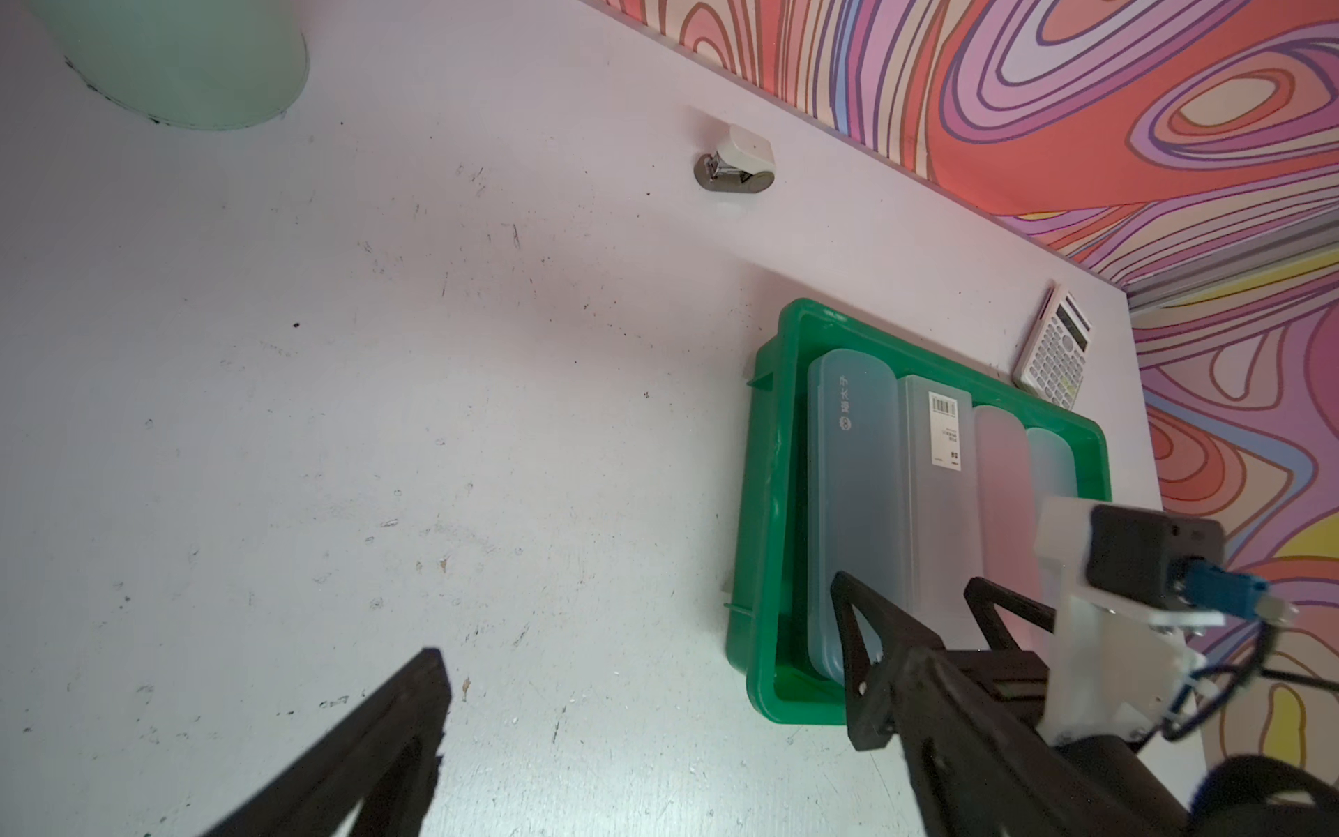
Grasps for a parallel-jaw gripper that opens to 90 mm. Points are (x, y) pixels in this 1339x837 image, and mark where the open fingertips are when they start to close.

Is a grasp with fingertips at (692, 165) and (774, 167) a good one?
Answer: Yes

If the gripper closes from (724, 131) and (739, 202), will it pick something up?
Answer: Yes

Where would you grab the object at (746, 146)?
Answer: [[720, 131], [727, 199]]

